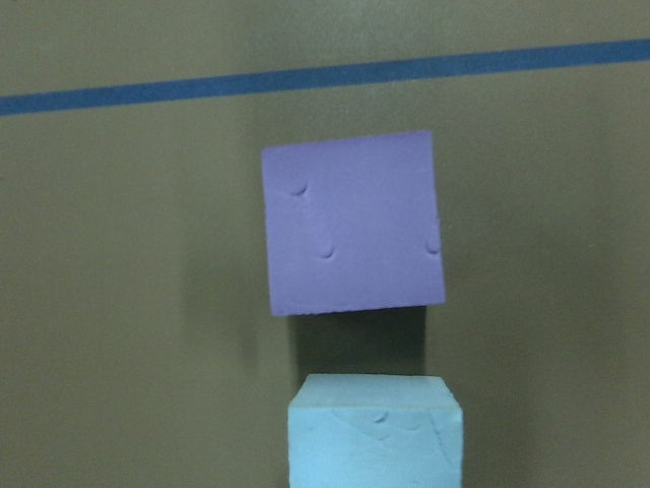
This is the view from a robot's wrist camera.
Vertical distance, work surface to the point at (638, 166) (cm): 0.0
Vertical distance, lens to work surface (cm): 21.2
